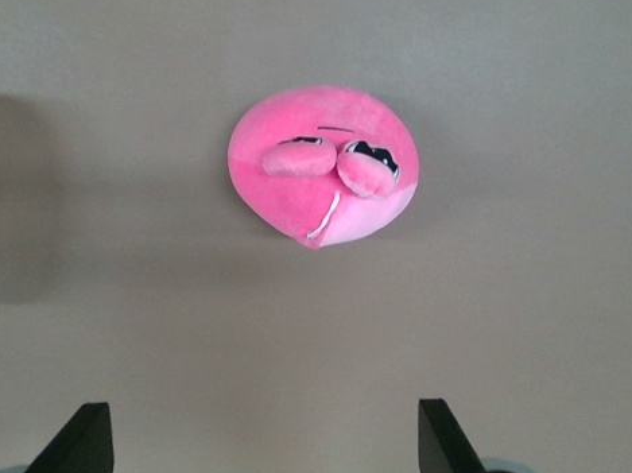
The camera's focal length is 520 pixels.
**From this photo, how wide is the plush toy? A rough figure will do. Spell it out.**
One hundred eighty-two millimetres

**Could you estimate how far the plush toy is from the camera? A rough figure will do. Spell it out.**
Four hundred twenty millimetres

